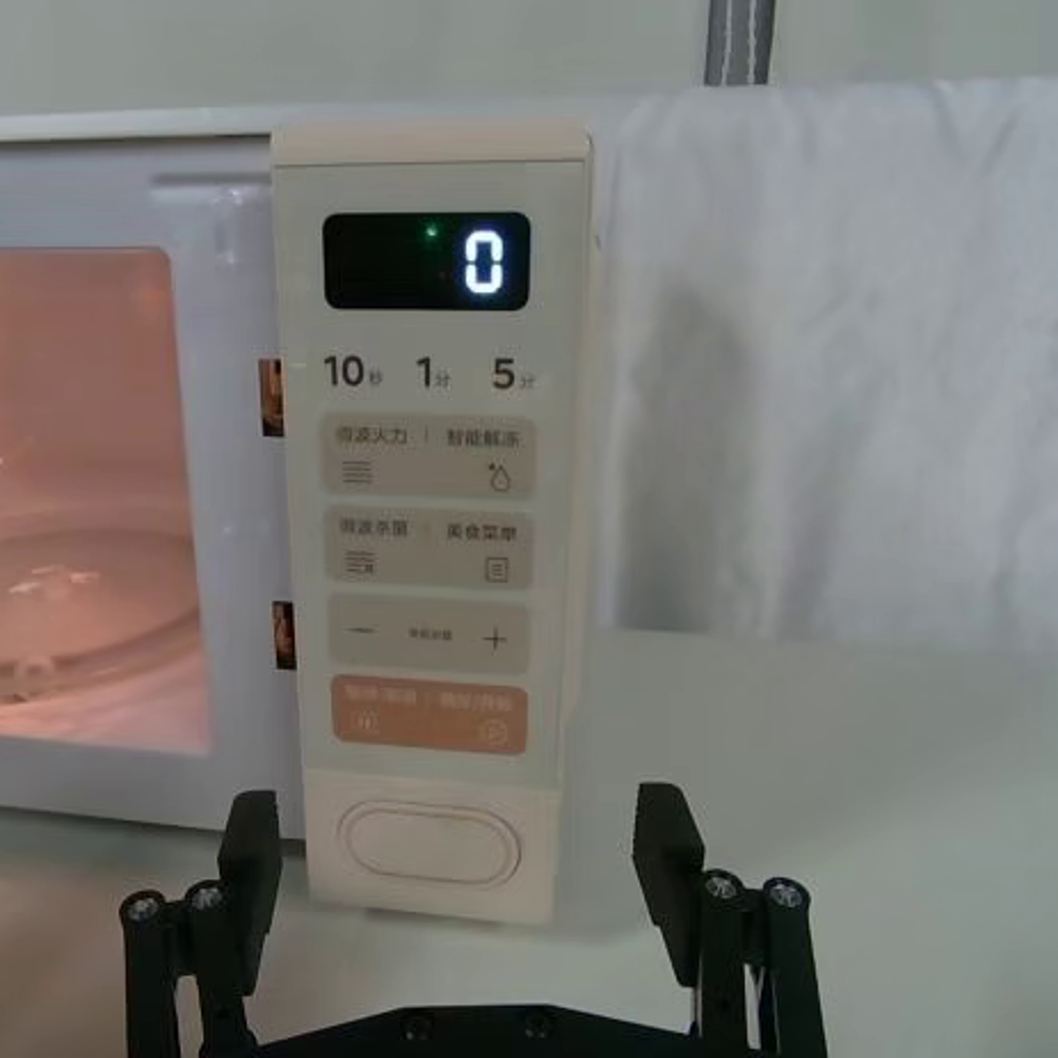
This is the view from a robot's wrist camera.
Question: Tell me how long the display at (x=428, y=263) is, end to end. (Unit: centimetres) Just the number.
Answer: 5.2

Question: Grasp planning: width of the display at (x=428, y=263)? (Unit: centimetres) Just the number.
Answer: 2.3

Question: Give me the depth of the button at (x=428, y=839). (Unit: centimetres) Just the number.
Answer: 28.3

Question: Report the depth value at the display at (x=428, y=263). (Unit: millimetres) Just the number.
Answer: 227

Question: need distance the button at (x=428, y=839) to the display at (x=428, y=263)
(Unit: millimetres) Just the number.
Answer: 175

